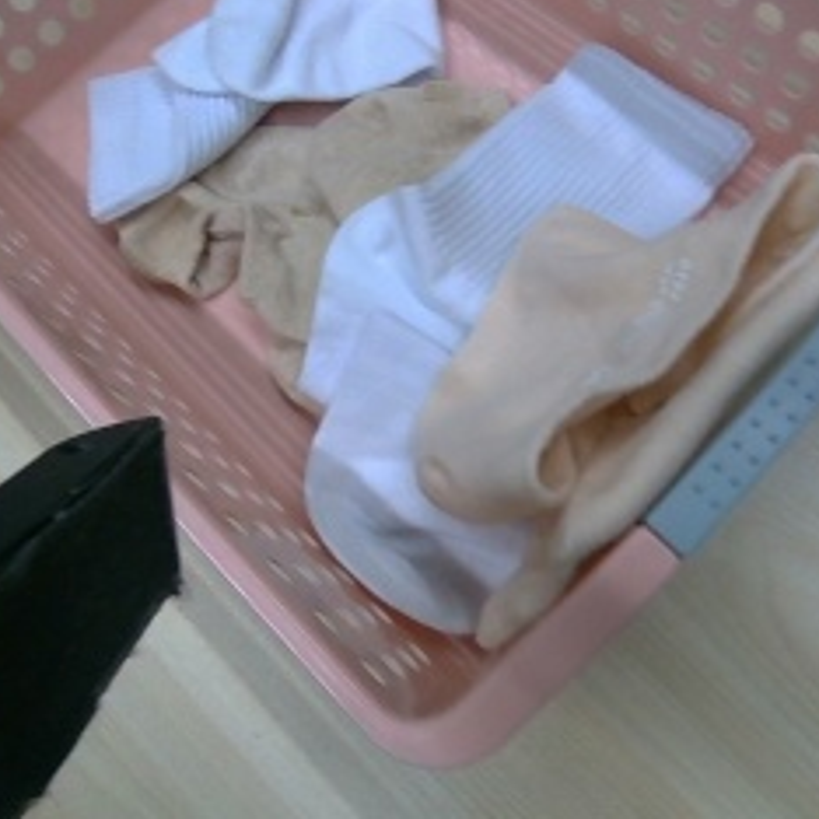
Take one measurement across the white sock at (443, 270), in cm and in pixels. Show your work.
True size ≈ 15.5 cm
Edges: (302, 372), (684, 99)
Size in the image = √((684 − 302)² + (372 − 99)²) = 470 px
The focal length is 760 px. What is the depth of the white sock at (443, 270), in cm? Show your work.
Distance = focal length × true size / size in the image = 760 × 15.5 / 470 = 25.1 cm
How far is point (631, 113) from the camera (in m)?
0.255
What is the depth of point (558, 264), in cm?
19.6
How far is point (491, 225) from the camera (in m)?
0.238
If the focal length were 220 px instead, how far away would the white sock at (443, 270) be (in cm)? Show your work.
Distance = focal length × true size / size in the image = 220 × 15.5 / 470 = 7.3 cm
